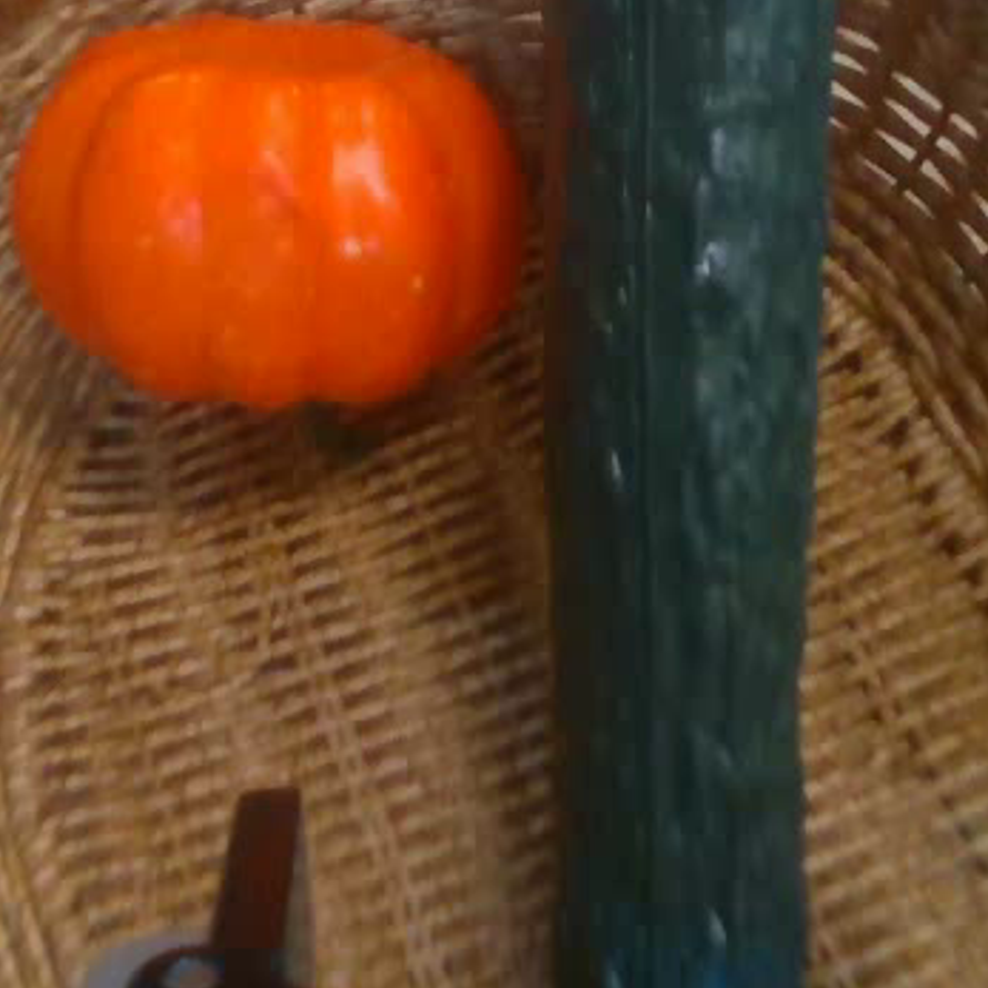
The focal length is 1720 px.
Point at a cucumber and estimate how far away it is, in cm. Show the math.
Position in the image: (690, 425)
Edges: (547, 474), (812, 482)
Apparent size = sqrt((812 - 547)^2 + (482 - 474)^2) = 265 px
Physical size ≈ 3.5 cm
Depth = focal length * physical size / apparent size = 1720 * 3.5 / 265 = 22.7 cm
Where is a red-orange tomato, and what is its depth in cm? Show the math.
Position in the image: (269, 209)
Edges: (14, 198), (517, 228)
Apparent size = sqrt((517 - 14)^2 + (228 - 198)^2) = 504 px
Physical size ≈ 7.8 cm
Depth = focal length * physical size / apparent size = 1720 * 7.8 / 504 = 26.6 cm
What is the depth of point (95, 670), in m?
0.309
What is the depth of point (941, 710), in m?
0.267
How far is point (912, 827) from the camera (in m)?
0.263
